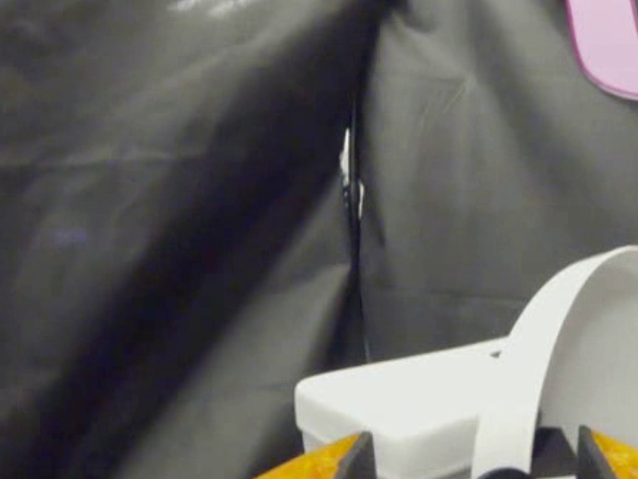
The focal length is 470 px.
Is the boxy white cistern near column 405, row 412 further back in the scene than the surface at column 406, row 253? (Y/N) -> N
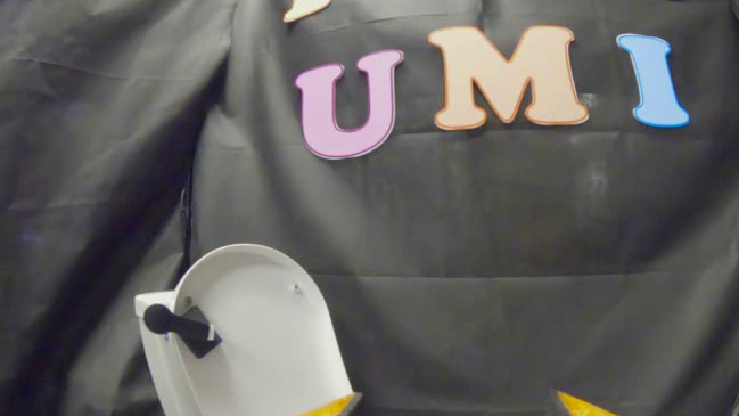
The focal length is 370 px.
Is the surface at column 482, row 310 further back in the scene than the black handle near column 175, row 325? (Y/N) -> Y
